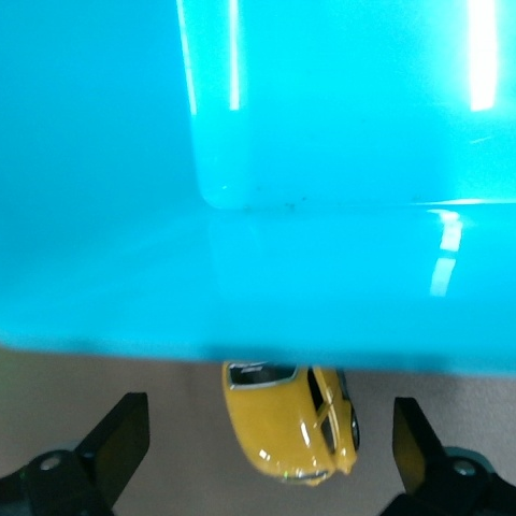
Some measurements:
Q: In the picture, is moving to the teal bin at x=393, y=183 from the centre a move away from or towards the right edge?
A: towards
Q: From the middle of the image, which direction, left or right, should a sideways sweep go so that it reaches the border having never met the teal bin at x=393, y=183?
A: left
